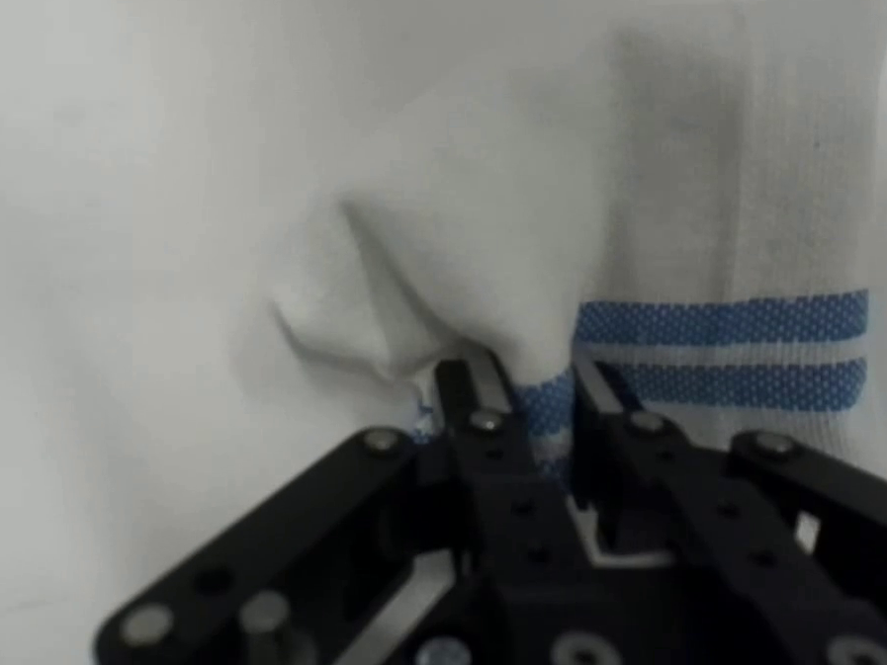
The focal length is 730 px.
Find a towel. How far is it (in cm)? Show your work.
Pixel: (603, 199)
Edges: (291, 239), (867, 224)
Size in pixels = sqrt((867 - 291)^2 + (239 - 224)^2) = 576 px
Physical size: about 11.8 cm
Distance from the camera = focal length * physical size / size in pixels = 730 * 11.8 / 576 = 15.0 cm
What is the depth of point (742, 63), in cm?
14.0
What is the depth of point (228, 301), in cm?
18.1
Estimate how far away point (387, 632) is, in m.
0.175
